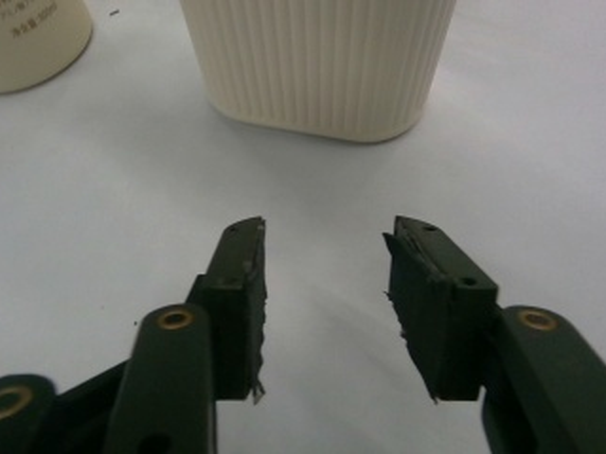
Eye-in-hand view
**Quick sanity check: the ribbed cream bottle near (319, 65) more than 300 millimetres out from the camera?**
no

**Pixel (122, 290) or pixel (578, 74), which one's closer? Reply in plain English.**
For pixel (578, 74) versus pixel (122, 290), closer to the camera is pixel (122, 290).

**Estimate the camera's range to pixel (317, 386). Reply in plain English.**
From the viewpoint of this photo, pixel (317, 386) is 127 millimetres away.

**Has pixel (491, 173) got more than 80 millimetres of space between it and the camera?**
yes

**is pixel (351, 50) behind pixel (461, 163) depth-wise**
no

**How far off is pixel (53, 286) from whoever took this picture? Reply in plain English.**
In this image, the depth of pixel (53, 286) is roughly 146 millimetres.

**In the actual world, pixel (578, 74) is how far from the ribbed cream bottle near (319, 65)? Reply in plain English.**
Measured point to point, pixel (578, 74) and the ribbed cream bottle near (319, 65) are 126 millimetres apart.

